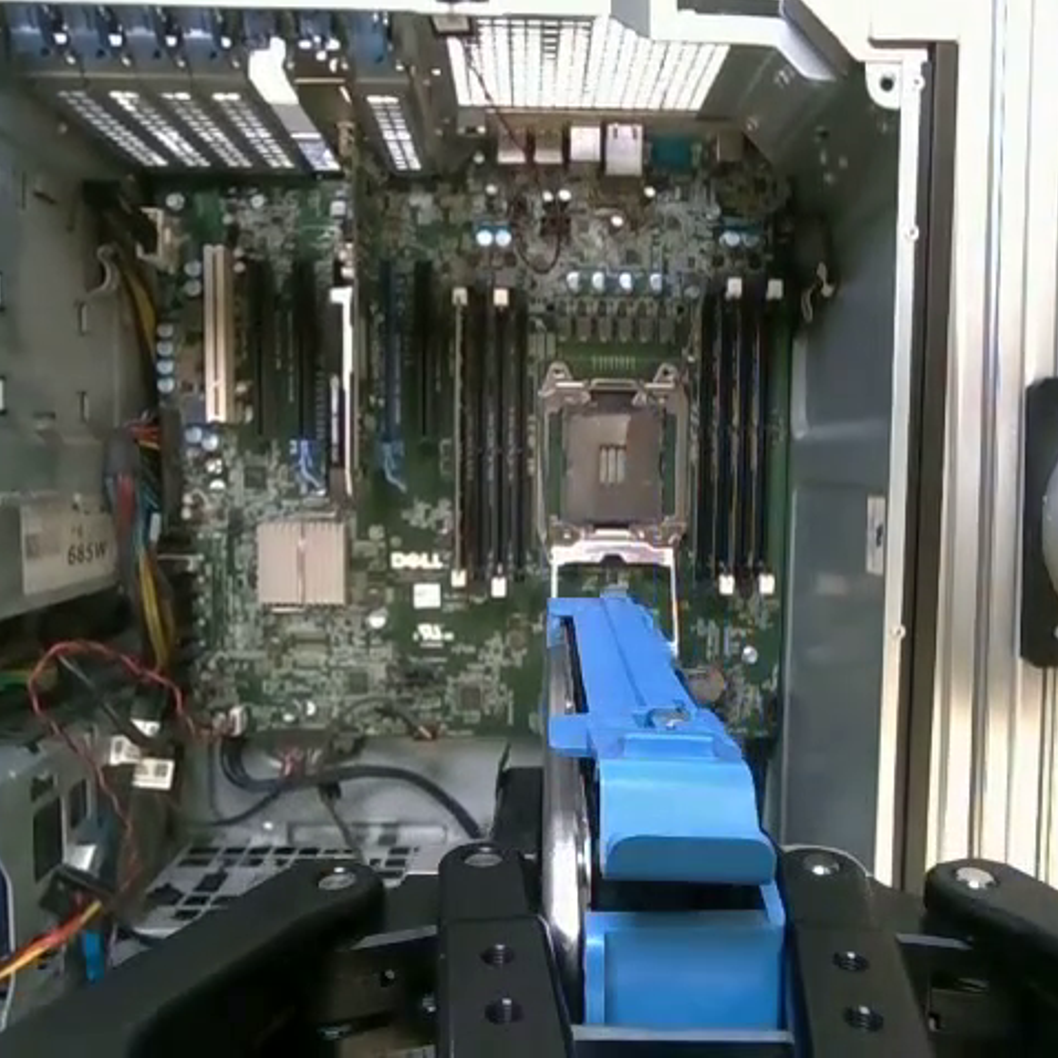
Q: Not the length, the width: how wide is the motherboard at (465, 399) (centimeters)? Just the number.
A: 32.0
